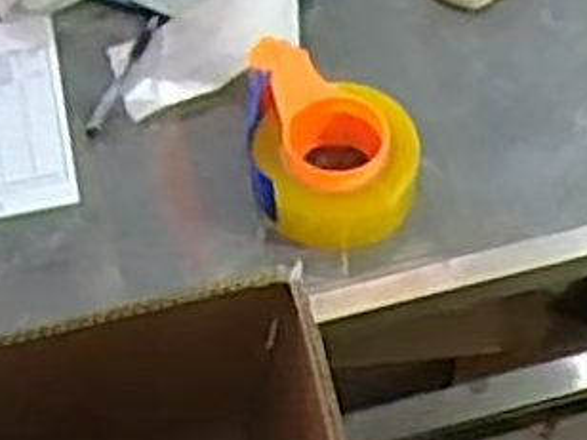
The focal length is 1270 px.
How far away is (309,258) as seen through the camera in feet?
3.332

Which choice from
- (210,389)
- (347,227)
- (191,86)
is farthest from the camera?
(210,389)

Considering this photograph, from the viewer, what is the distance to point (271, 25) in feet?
3.698

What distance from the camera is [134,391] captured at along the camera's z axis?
1.363m

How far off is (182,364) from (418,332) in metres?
0.287

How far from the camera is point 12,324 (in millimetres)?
1041

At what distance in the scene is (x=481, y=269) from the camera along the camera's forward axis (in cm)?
99.6

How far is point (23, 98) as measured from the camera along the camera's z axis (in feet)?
3.667

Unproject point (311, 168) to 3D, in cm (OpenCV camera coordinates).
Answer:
(1.4, -4.0, 99.4)

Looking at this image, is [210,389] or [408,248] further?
[210,389]

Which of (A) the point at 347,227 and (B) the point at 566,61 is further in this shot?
(B) the point at 566,61

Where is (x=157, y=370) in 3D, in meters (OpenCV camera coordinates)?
(-0.150, 0.166, 1.390)

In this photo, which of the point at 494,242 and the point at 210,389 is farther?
the point at 210,389

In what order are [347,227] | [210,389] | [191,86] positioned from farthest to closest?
[210,389] → [191,86] → [347,227]

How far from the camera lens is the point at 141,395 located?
138.5cm

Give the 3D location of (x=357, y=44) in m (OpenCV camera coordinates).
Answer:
(0.055, -0.151, 1.107)

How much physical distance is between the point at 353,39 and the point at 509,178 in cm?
18.6

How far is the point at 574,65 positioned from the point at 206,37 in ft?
1.048

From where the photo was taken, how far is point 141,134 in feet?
3.510

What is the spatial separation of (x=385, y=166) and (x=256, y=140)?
105mm

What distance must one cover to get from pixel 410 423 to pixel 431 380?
51mm

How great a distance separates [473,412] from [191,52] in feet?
1.600

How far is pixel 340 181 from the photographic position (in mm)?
992
